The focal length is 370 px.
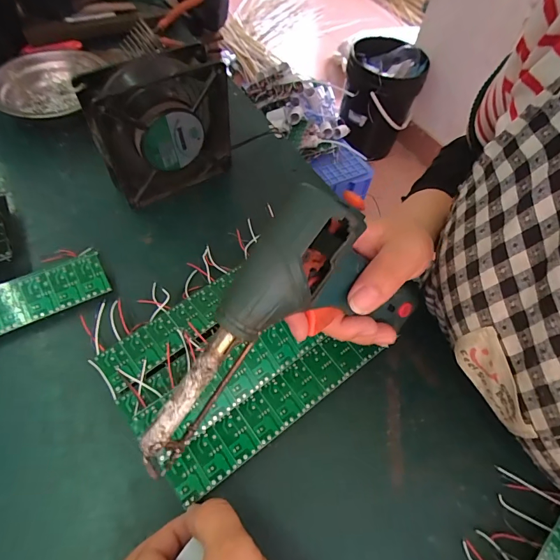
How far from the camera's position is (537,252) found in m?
0.19

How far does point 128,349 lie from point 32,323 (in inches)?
3.38

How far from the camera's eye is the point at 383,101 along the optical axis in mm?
1491

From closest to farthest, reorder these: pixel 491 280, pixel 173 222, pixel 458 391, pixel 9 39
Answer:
pixel 491 280 < pixel 458 391 < pixel 173 222 < pixel 9 39

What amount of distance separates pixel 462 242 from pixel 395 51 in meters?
1.64

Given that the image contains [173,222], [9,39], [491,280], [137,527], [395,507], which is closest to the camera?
[491,280]

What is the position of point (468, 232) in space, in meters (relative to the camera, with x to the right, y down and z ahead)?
(0.114, -0.029, 0.224)

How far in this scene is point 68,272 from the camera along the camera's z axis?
0.31 metres

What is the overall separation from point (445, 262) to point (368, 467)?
15.7 cm

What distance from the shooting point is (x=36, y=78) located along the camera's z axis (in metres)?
0.45

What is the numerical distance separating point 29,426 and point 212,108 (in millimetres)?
303

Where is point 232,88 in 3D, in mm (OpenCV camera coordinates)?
(-62, -250, 484)

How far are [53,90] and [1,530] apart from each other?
1.518 ft

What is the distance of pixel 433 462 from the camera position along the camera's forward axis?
0.27m

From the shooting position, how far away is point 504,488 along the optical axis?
26.4cm

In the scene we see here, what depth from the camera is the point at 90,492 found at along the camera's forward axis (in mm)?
243

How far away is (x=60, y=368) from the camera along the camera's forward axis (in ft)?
0.94

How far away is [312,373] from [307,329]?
0.233ft

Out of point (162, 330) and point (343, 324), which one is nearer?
point (343, 324)

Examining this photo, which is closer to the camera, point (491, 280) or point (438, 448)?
point (491, 280)

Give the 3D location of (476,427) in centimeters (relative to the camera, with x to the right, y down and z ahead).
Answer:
(15.1, 11.3, 28.6)

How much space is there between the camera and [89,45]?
539 millimetres
